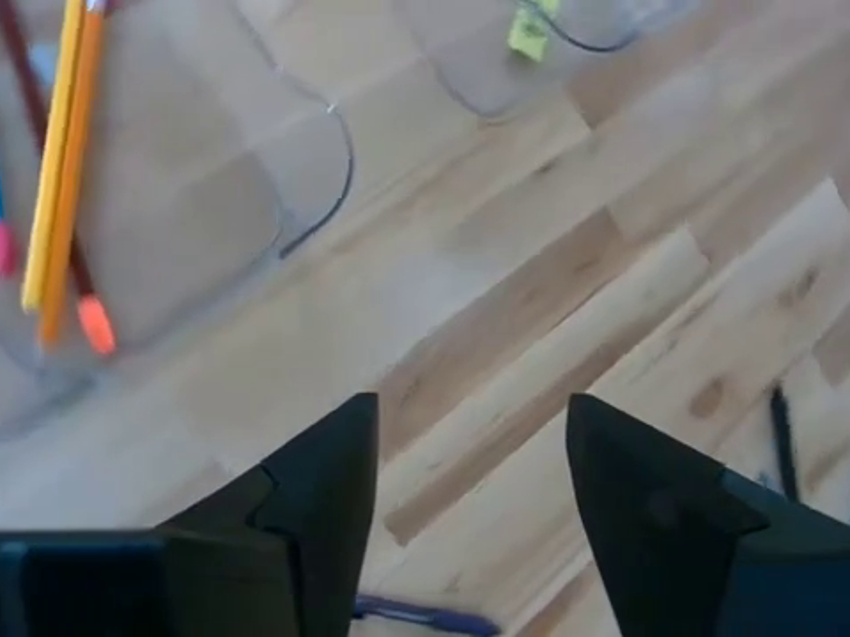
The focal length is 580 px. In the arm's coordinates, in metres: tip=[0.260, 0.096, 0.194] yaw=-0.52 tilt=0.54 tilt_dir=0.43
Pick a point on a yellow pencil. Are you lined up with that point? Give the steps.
Yellow pencil: pixel (39, 222)
Going straight down, the gripper lands at: (323, 392)
Gap right in the image ≈ -0.130 m
Gap up in the image ≈ 0.078 m
Image right, in the arm's axes = (cos(yaw), sin(yaw)) = (cos(-0.52), sin(-0.52)) = (0.868, -0.497)
Image up, in the arm's axes = (-sin(yaw), cos(yaw)) = (0.497, 0.868)
Move = gap right × image right + gap up × image up = -0.130 × (0.868, -0.497) + 0.078 × (0.497, 0.868) = (-0.074, 0.132) m
New position = tip + move = (0.260, 0.096) + (-0.074, 0.132) = (0.186, 0.228) m
Length of the move = √((-0.074)² + 0.132²) = 0.151 m
Lined up (within 0.02 m)? 0.151 ≥ 0.02, so no
